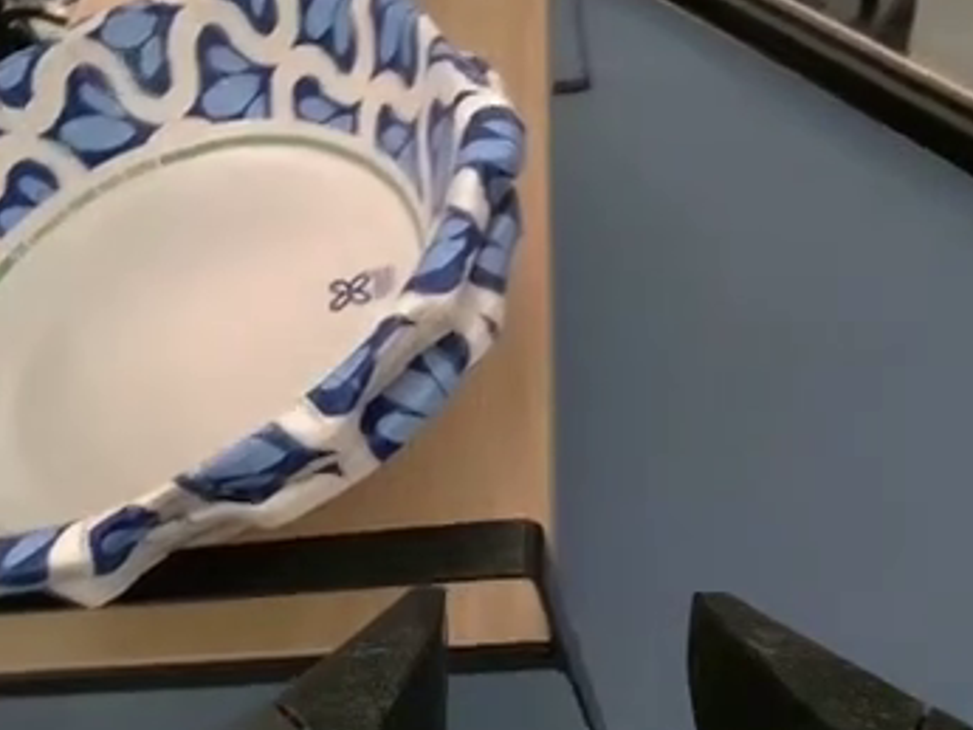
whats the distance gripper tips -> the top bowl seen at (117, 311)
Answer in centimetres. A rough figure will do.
15 cm.
